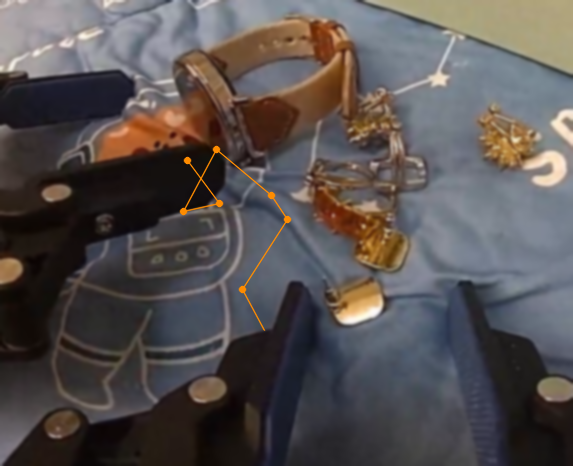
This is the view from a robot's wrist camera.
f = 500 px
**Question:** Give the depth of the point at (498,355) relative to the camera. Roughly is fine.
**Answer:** Around 86 millimetres.

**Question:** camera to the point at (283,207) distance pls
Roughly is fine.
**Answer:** It's 147 millimetres away.

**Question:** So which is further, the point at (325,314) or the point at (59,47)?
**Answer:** The point at (59,47) sits farther back.

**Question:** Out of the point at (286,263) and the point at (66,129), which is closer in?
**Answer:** The closer one is the point at (286,263).

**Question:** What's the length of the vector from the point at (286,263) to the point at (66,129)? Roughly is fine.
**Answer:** 118 millimetres

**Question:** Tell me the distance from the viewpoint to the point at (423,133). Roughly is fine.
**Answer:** I'd say 150 millimetres.

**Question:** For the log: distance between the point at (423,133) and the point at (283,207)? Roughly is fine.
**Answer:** Around 50 millimetres, point to point.

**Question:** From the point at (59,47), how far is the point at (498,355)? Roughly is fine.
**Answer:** They're about 241 millimetres apart.

